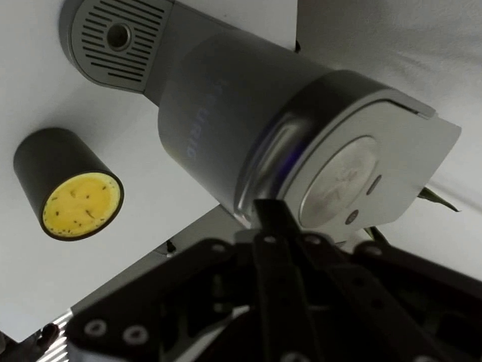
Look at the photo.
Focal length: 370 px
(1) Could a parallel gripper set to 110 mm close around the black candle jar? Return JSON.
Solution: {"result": true}
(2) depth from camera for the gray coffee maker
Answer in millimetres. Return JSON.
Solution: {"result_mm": 195}
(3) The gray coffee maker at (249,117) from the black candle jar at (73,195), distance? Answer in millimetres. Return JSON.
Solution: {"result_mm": 249}
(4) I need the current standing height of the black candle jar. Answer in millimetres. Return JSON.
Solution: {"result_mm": 101}
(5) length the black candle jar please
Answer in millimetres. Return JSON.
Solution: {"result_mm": 132}
